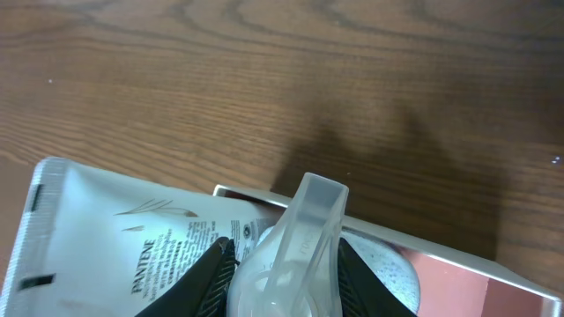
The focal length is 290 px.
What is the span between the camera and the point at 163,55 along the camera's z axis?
36.8 cm

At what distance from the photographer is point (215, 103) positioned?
12.76 inches

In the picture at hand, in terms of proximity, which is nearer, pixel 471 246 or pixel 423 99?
pixel 471 246

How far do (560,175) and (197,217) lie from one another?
0.248 metres

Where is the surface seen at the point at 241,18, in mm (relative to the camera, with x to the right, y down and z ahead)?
(-44, -161, 330)

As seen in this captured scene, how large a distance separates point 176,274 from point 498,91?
0.261 metres

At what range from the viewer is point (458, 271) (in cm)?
21.2

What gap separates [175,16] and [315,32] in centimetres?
19.8

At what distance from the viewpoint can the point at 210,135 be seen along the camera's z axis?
1.049 feet

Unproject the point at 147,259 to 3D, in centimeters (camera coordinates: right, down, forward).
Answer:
(-5.2, 4.1, 11.3)

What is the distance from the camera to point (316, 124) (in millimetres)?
275

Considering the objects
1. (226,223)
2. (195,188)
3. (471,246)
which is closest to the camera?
(226,223)

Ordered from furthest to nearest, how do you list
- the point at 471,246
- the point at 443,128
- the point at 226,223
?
1. the point at 443,128
2. the point at 471,246
3. the point at 226,223

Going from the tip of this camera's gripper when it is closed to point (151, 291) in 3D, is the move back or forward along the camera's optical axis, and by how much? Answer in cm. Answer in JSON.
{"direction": "forward", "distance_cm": 2.1}

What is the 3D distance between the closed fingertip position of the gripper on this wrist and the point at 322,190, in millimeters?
29

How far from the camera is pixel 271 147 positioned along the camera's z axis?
0.289 meters

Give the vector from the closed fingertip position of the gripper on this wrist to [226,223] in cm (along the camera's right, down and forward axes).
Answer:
(-2.7, -0.1, 5.2)

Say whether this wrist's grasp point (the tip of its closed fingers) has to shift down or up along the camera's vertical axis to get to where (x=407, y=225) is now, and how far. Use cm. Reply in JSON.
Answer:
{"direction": "down", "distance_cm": 2.1}

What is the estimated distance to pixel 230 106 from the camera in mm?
316

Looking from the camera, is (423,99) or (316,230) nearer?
(316,230)

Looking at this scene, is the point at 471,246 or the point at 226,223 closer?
the point at 226,223

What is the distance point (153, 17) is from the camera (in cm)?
38.6

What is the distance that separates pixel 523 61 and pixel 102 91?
0.477 meters

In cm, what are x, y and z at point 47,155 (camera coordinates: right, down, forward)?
(-34.9, -0.3, 42.6)

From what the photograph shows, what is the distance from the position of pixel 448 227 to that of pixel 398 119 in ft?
0.315

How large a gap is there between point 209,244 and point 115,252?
4.3 centimetres

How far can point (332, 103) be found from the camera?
0.894ft
